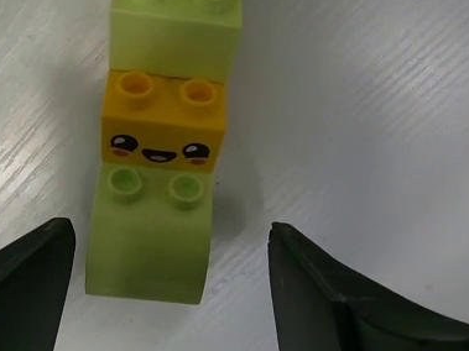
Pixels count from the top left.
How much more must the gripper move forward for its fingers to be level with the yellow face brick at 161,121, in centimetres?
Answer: About 0.6 cm.
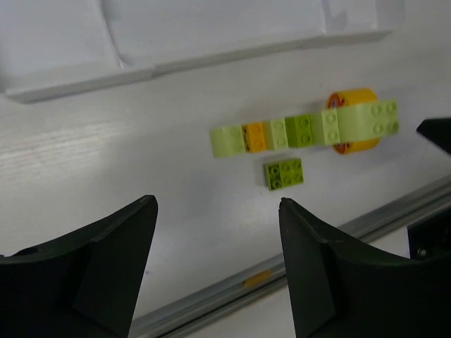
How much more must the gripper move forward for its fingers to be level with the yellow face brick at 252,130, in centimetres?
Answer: About 13.3 cm.
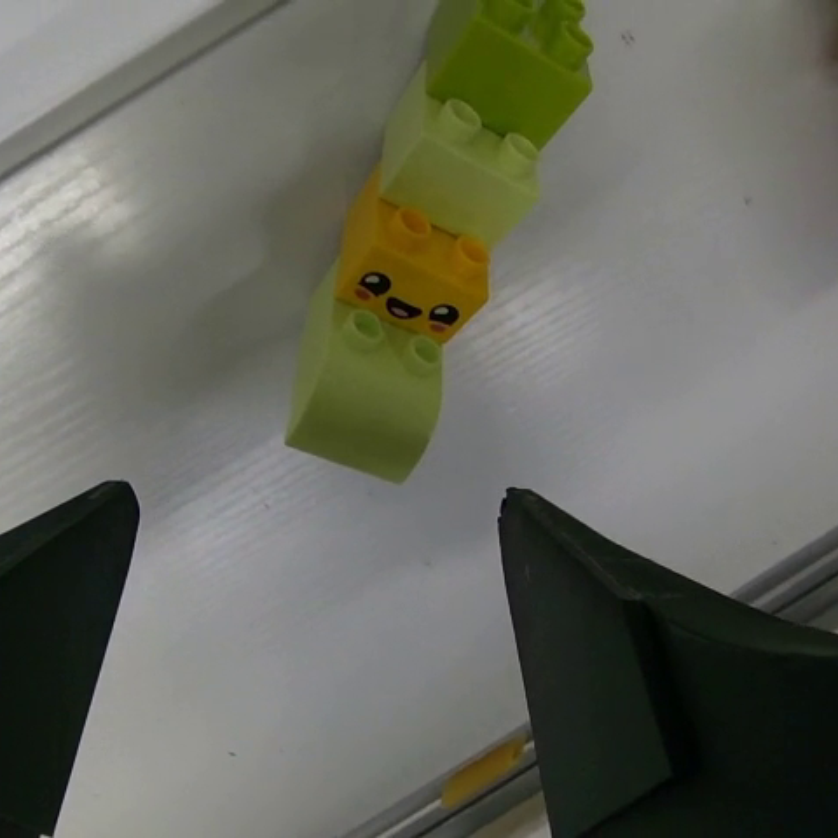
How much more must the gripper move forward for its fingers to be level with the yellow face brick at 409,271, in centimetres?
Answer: About 4.4 cm.
